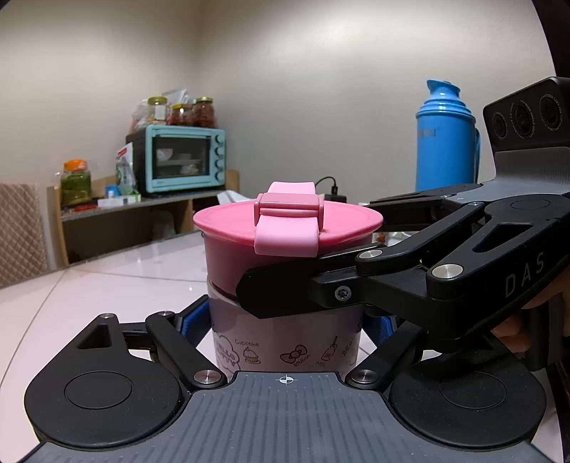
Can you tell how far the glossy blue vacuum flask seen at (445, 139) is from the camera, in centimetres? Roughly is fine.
It's 37 centimetres away.

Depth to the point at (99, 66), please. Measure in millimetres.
It's 834 millimetres away.

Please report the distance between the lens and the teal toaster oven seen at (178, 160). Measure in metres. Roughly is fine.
It's about 1.09 metres away.

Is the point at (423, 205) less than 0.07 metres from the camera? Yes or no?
no

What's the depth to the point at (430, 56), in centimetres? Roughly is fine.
It's roughly 70 centimetres from the lens.

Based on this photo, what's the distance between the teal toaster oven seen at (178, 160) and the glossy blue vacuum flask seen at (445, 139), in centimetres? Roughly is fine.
They're about 105 centimetres apart.

